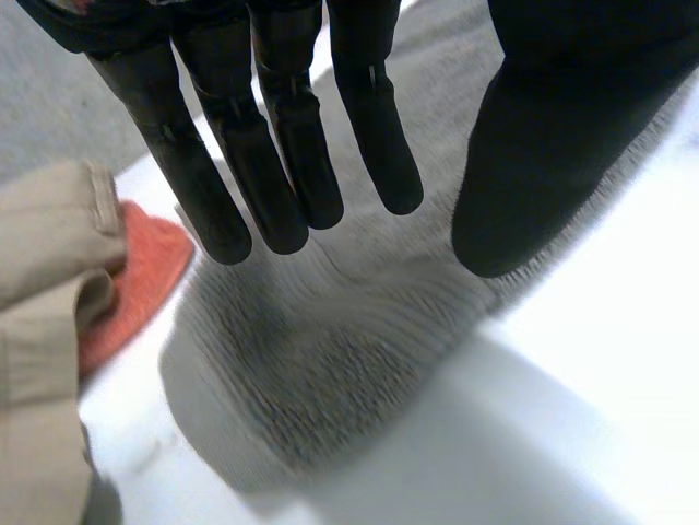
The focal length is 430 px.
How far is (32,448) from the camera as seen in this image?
0.691 feet

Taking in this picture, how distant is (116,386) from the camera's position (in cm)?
24.5

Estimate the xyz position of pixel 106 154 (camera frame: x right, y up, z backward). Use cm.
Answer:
(-36.7, 16.8, -64.1)

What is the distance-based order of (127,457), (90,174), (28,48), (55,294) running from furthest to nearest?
(28,48) > (90,174) > (55,294) > (127,457)

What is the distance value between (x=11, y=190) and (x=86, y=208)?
0.158 ft

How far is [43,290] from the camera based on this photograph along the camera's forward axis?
0.26m

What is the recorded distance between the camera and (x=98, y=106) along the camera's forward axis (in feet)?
2.01

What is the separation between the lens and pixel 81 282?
0.26 m

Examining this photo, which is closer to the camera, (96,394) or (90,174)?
(96,394)

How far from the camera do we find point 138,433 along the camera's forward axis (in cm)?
21.6

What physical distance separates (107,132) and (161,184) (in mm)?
205

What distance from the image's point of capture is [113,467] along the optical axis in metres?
0.21

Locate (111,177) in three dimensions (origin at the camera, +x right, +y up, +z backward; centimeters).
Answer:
(-17.4, 6.5, -31.1)

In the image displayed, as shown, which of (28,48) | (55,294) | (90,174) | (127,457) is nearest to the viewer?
(127,457)

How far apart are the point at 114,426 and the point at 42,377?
0.05 m

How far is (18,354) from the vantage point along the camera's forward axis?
0.23 m

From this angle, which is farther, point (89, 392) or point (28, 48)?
point (28, 48)

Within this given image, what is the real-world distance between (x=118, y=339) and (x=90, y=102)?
0.49m

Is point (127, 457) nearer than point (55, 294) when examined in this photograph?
Yes

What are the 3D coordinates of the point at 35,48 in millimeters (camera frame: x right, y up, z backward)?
(-412, 284, -556)

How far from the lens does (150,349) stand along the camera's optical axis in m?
0.26

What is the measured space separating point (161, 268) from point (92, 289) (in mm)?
43

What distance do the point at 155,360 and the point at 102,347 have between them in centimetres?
4.5
